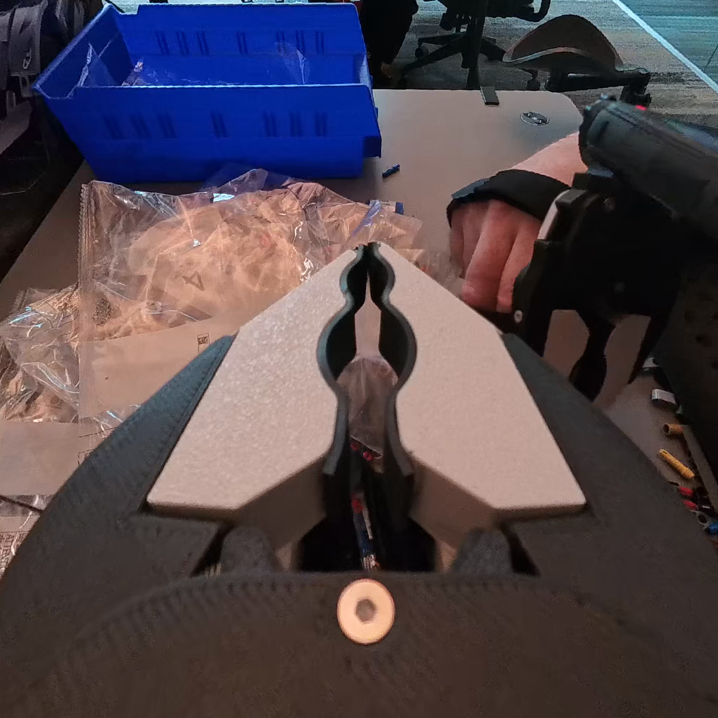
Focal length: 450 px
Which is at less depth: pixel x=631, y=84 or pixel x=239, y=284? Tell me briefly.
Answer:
It's pixel x=239, y=284.
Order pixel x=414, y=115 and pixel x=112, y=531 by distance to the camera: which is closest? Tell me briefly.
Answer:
Pixel x=112, y=531 is closer.
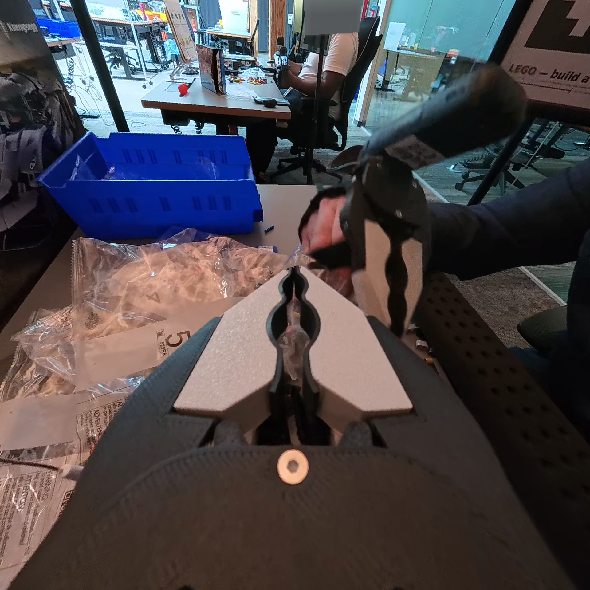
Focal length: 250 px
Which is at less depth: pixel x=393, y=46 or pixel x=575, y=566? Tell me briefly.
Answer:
It's pixel x=575, y=566.
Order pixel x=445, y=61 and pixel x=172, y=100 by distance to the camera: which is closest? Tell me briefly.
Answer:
Pixel x=172, y=100 is closer.
